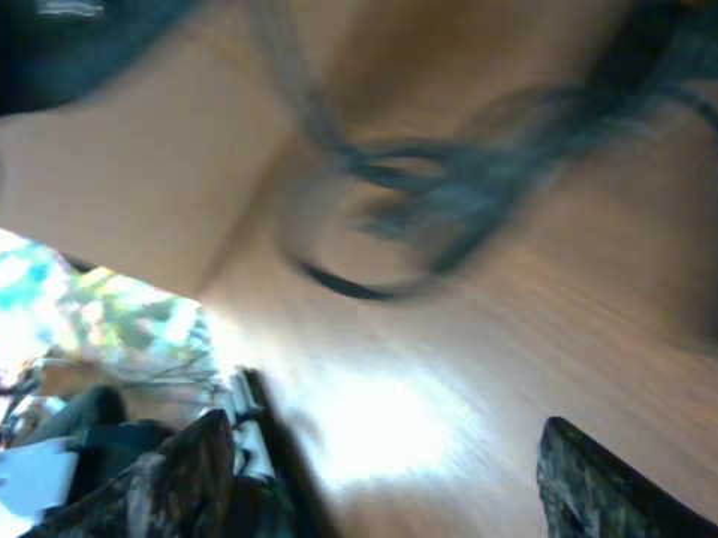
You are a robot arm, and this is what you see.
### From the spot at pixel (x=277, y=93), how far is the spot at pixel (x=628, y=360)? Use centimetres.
72.8 cm

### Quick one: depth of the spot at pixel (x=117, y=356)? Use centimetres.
244.5 cm

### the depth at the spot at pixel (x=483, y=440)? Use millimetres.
296 mm

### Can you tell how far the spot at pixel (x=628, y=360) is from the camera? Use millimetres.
245 mm

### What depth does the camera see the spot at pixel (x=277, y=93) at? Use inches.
32.4 in

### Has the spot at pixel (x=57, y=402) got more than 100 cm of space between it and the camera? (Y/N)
Y

